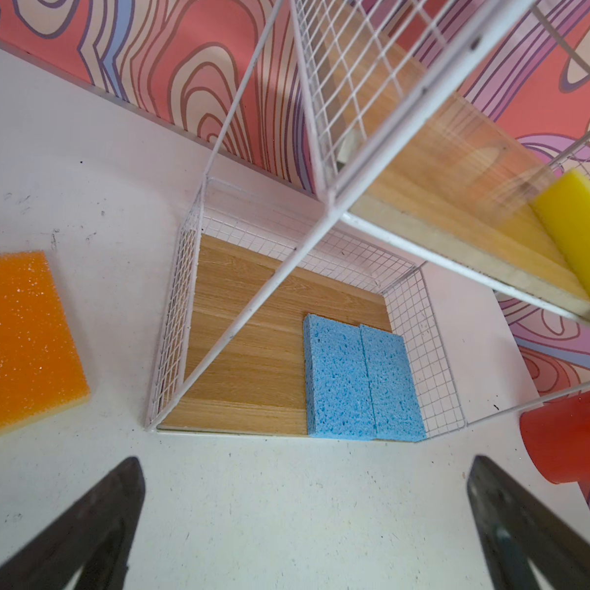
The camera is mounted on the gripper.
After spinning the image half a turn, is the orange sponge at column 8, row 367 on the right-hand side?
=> yes
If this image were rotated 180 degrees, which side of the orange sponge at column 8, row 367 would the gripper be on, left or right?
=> left
